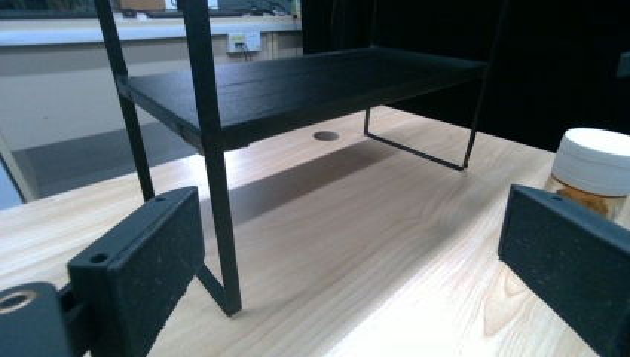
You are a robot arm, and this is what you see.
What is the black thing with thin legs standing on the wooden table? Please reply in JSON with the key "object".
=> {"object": "shelf rack"}
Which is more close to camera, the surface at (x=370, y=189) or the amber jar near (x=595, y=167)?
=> The amber jar near (x=595, y=167)
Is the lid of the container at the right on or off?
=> On
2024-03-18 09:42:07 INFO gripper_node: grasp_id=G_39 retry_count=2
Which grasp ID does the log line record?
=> The log line records the grasp ID G_39.
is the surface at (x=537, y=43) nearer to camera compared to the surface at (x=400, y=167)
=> No
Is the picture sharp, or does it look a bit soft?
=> It looks a bit soft and grainy, though the main shapes are still clear.
